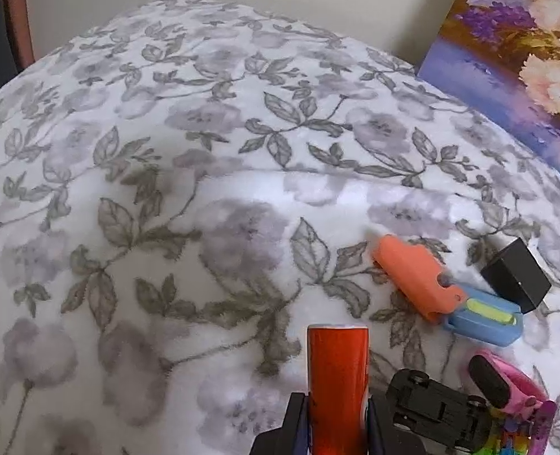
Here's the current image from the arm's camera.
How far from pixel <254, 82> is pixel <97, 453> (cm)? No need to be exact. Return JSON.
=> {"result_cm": 36}
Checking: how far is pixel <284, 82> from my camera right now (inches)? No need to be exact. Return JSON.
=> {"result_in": 14}
